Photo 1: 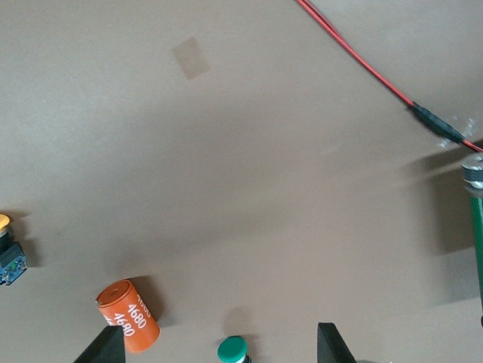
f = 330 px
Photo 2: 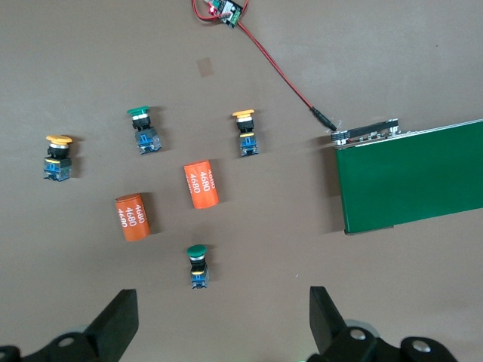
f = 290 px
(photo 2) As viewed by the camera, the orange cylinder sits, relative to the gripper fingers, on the left.
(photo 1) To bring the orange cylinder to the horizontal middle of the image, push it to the right.
